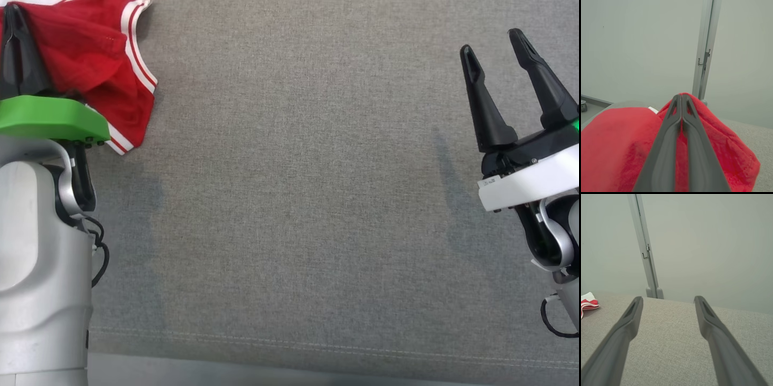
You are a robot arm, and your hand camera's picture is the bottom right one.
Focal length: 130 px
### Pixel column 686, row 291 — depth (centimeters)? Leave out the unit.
71.0

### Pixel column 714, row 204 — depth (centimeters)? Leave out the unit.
48.5

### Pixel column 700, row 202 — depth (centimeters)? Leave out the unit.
49.7

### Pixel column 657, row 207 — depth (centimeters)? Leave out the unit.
56.3

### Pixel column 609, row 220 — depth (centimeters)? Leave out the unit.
66.8

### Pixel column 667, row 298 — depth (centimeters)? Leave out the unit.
78.7

